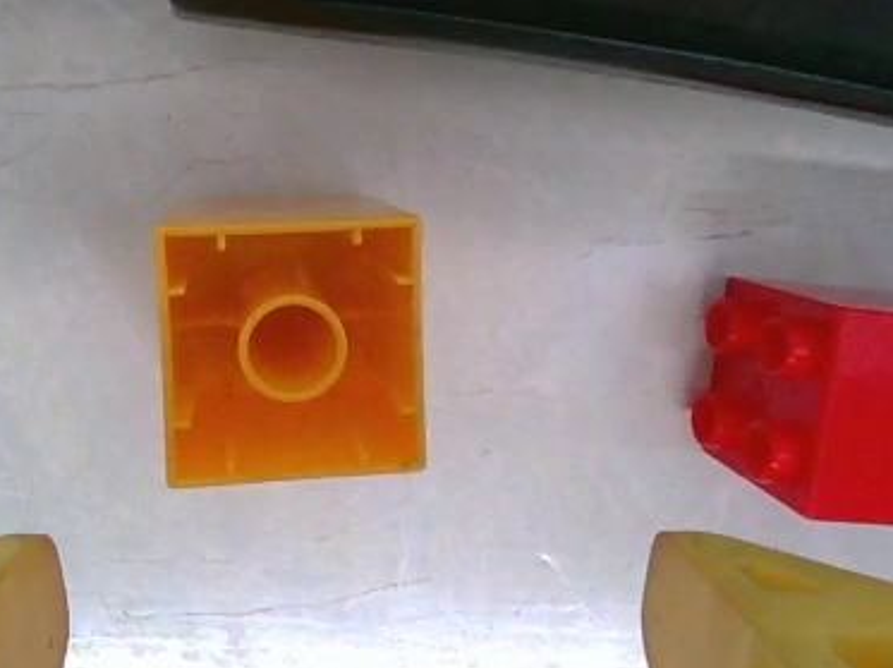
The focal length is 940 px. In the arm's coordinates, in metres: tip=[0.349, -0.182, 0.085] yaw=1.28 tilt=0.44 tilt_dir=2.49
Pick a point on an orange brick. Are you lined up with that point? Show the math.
Orange brick: at (293, 343)
Going straight down, the gripper lands at: (323, 513)
Gap right in the picture ~ -0.003 m
Gap up in the picture ~ 0.020 m
Picture right, in the arm's axes = (cos(yaw), sin(yaw)) = (cos(1.28), sin(1.28)) = (0.287, 0.958)
Picture up, in the arm's axes = (-sin(yaw), cos(yaw)) = (-0.958, 0.287)
Move = gap right * picture right + gap up * picture up = -0.003 * (0.287, 0.958) + 0.020 * (-0.958, 0.287) = (-0.020, 0.003) m
New position = tip + move = (0.349, -0.182) + (-0.020, 0.003) = (0.329, -0.179) m
Distance to move = sqrt((-0.020)**2 + 0.003**2) = 0.02022 m
Lined up (within 0.02 m)? 0.02022 >= 0.02, so no
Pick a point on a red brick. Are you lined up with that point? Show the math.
Red brick: at (887, 403)
Going straight down, the gripper lands at: (323, 513)
Gap right in the picture ~ 0.083 m
Gap up in the picture ~ 0.007 m
Picture right, in the arm's axes = (cos(yaw), sin(yaw)) = (cos(1.28), sin(1.28)) = (0.287, 0.958)
Picture up, in the arm's axes = (-sin(yaw), cos(yaw)) = (-0.958, 0.287)
Move = gap right * picture right + gap up * picture up = 0.083 * (0.287, 0.958) + 0.007 * (-0.958, 0.287) = (0.017, 0.082) m
New position = tip + move = (0.349, -0.182) + (0.017, 0.082) = (0.366, -0.100) m
Distance to move = sqrt(0.017**2 + 0.082**2) = 0.084 m
Lined up (within 0.02 m)? 0.084 >= 0.02, so no
